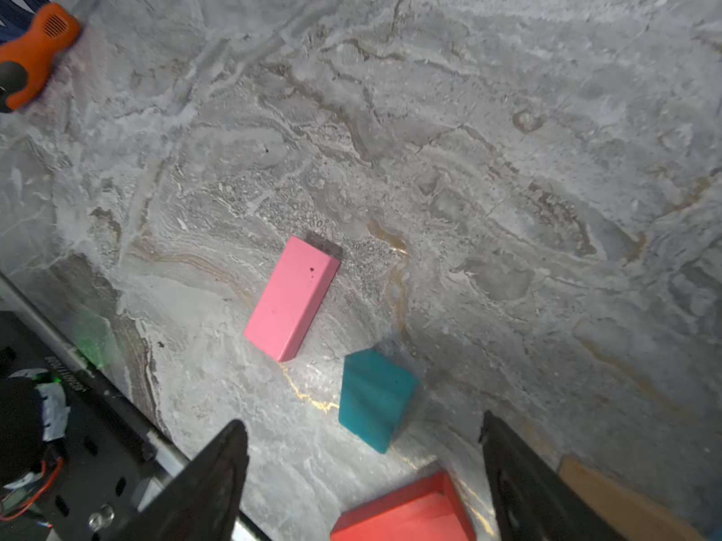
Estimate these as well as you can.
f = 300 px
> By what amount is the spot at [46, 405] deeper than the spot at [576, 304]? Answer in cm. No need to be exact. Say it as you would aloud.
seven centimetres
> Quick one: depth of the spot at [67, 360]? Answer in cm. No need to be exact. Say it as you would aloud.
twenty-four centimetres
> Range to the spot at [537, 20]? Answer in cm. No need to be exact. Say it as you would aloud.
seventeen centimetres
